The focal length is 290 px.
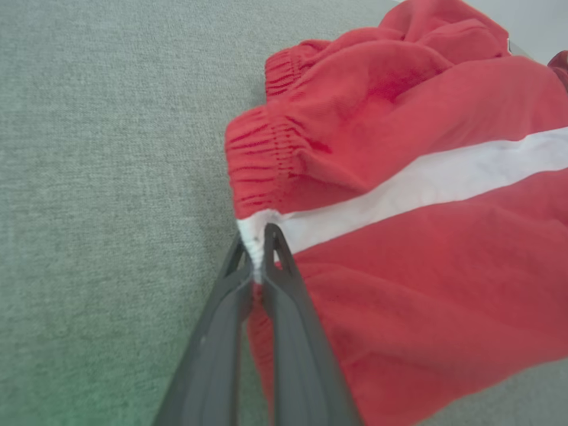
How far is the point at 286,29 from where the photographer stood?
0.219 metres

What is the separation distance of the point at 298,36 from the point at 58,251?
0.212 metres

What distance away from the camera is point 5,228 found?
8.7cm

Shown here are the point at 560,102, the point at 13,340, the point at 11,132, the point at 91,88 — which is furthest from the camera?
the point at 560,102

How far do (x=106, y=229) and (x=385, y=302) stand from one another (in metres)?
0.109

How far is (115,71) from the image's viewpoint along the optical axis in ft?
0.445

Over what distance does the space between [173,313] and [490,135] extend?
197 mm

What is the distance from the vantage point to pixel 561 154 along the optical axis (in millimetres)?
193

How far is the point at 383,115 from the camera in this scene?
13.3 cm

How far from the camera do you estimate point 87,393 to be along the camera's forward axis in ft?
0.257

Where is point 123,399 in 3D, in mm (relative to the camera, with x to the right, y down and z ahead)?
(-50, 59, 81)

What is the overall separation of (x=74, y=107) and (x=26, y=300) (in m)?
0.084

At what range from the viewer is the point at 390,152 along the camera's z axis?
124 mm

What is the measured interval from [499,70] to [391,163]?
0.094 meters

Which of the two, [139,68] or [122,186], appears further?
[139,68]

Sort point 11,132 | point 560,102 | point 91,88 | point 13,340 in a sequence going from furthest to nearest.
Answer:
1. point 560,102
2. point 91,88
3. point 11,132
4. point 13,340

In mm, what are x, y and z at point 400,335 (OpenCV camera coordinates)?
(43, 45, 106)

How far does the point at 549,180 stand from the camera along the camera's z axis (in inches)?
6.99

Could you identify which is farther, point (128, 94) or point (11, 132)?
point (128, 94)

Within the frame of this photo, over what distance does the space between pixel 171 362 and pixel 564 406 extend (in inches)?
8.10

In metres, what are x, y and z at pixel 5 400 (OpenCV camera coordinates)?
(-0.081, 0.055, 0.069)

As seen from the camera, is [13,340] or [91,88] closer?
[13,340]

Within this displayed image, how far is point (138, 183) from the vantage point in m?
0.112
